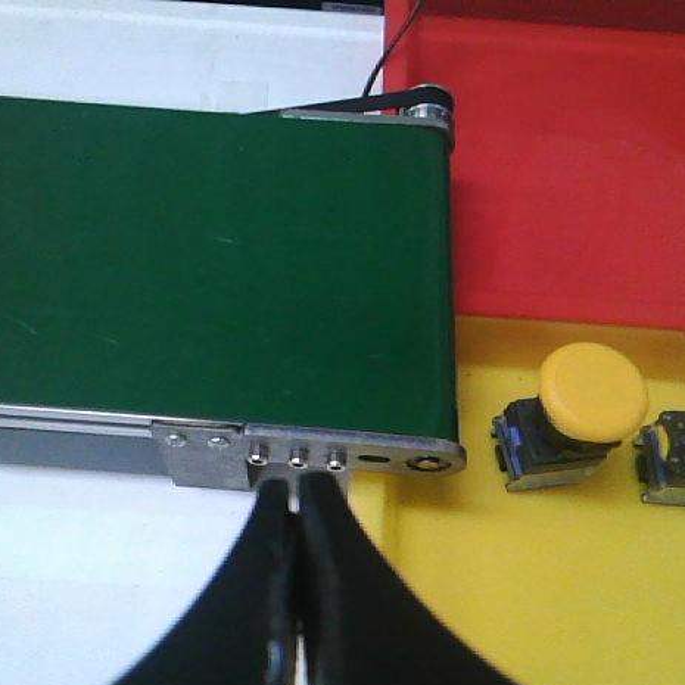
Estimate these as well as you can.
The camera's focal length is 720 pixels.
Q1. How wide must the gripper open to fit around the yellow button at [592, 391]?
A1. It's about 3.7 cm across.

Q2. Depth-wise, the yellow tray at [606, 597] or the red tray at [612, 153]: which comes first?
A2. The yellow tray is the nearer one.

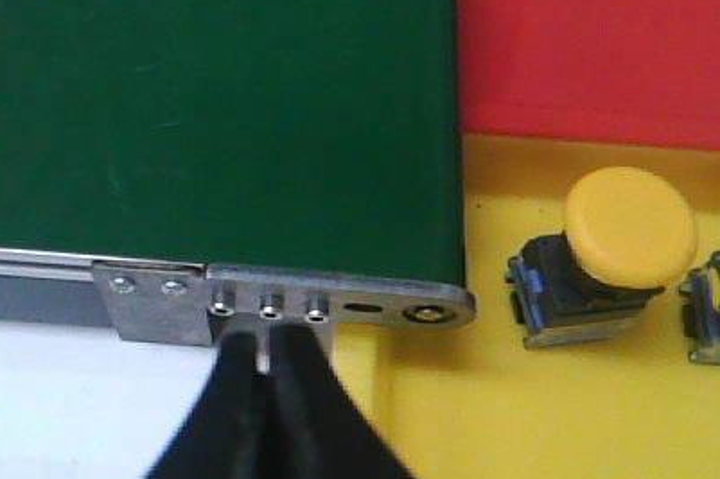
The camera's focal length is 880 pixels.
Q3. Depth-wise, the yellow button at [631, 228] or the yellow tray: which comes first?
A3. The yellow button is the nearer one.

